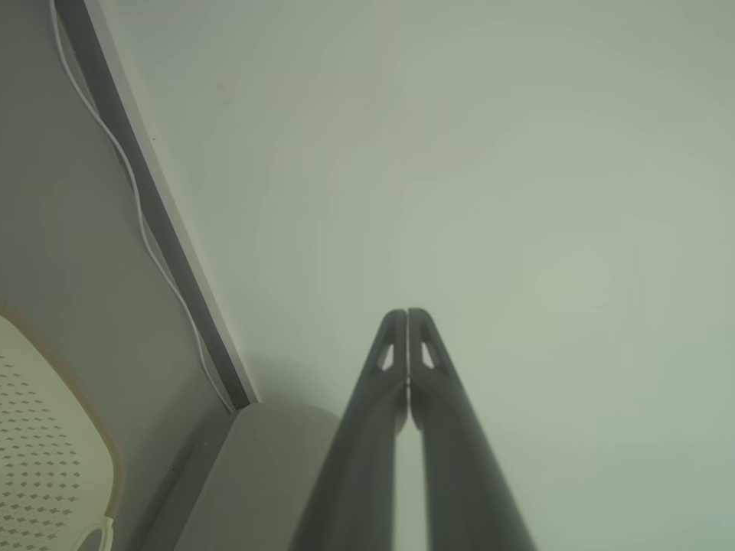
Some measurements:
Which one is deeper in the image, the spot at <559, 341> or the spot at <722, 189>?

the spot at <559, 341>

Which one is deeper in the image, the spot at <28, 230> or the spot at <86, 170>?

the spot at <86, 170>

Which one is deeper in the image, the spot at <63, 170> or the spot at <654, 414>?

the spot at <654, 414>

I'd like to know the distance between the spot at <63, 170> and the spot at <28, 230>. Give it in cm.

11.0 cm

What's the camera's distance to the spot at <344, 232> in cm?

70.1 cm

